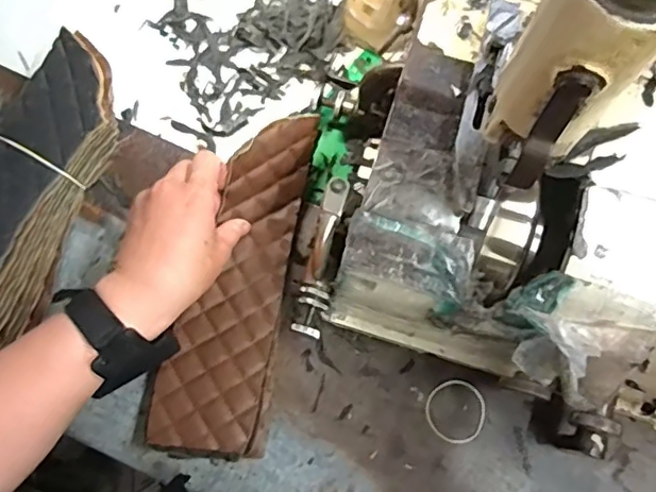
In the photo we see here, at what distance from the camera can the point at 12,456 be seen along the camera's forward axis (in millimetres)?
328

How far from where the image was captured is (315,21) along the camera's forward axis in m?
0.519

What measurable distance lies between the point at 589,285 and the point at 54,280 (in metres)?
0.395

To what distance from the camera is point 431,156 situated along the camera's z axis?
0.369 m

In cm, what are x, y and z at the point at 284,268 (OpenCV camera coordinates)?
(-3.6, 1.9, 47.1)

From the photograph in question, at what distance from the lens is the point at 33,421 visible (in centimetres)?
33.5

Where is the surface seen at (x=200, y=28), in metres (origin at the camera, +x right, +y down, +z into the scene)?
(-0.116, -0.195, 0.541)

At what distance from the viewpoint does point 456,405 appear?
0.463m

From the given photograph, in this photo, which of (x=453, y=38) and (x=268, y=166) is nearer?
(x=453, y=38)

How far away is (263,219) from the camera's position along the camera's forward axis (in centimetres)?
47.9

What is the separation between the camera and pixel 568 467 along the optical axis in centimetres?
45.2

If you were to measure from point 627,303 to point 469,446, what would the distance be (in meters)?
0.171

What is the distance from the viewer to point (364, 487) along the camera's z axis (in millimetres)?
445

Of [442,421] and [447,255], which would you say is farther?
[442,421]

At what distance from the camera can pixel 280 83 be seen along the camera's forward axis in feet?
1.751

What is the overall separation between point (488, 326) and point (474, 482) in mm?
151

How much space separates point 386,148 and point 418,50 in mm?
71

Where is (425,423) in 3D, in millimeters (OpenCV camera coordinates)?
(76, 139, 457)

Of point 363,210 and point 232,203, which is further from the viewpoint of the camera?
point 232,203

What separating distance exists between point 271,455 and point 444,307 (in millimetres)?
187

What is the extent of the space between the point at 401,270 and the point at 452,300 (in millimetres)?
36
